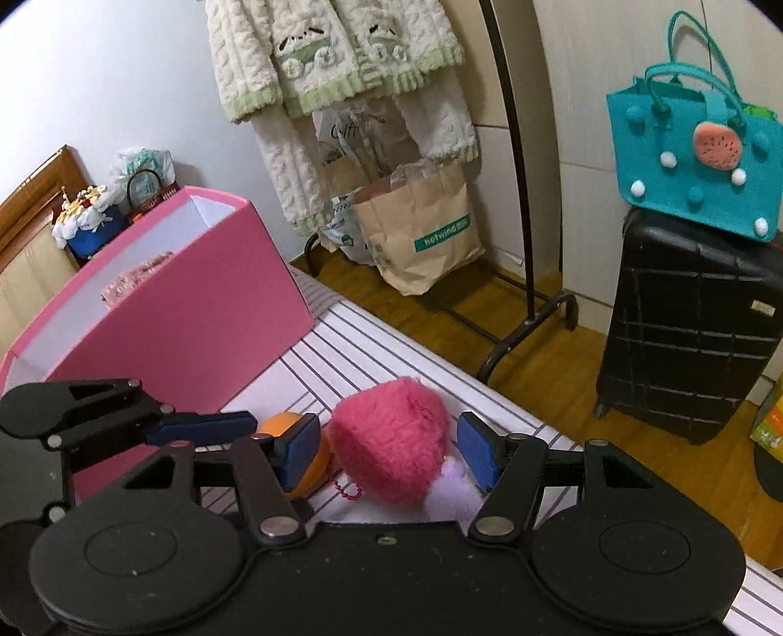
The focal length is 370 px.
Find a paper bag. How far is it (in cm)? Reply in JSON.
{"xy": [420, 229], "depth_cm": 93.6}
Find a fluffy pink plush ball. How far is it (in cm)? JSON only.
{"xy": [391, 440], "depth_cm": 14.9}
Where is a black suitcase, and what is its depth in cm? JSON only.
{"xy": [685, 332], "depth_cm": 47.4}
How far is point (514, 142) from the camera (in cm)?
52.9
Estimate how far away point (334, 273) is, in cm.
153.6
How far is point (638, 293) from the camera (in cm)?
51.8
